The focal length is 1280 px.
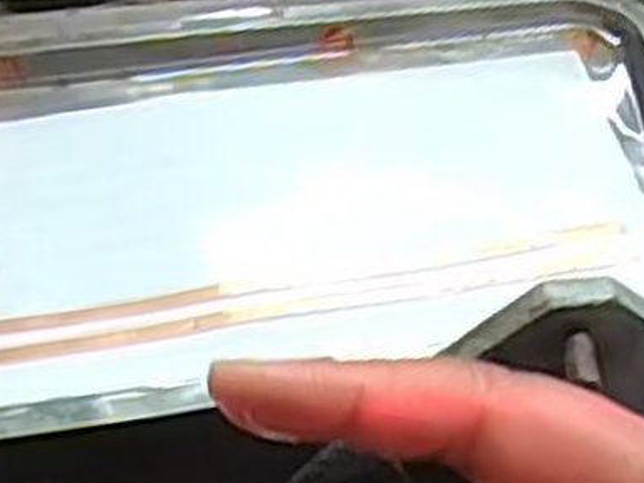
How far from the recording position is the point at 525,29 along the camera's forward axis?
1.777 feet

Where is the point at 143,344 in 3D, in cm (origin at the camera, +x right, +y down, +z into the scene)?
(-6.1, 3.5, 43.3)

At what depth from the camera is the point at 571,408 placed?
209 millimetres

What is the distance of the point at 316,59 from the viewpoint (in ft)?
1.77

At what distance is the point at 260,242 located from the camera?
0.47 m

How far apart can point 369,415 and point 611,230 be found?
0.27m

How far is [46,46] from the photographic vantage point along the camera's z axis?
533 mm

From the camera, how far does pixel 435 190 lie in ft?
1.60

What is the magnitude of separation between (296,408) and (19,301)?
253mm

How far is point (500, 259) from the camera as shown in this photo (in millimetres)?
450

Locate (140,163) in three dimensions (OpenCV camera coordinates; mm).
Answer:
(-70, -30, 494)

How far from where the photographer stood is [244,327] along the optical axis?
0.43 meters

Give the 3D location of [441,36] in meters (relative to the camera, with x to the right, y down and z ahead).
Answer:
(0.050, -0.086, 0.546)

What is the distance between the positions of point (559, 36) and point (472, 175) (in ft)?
0.28

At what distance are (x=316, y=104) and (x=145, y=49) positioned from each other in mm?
80

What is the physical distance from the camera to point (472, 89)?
0.52m
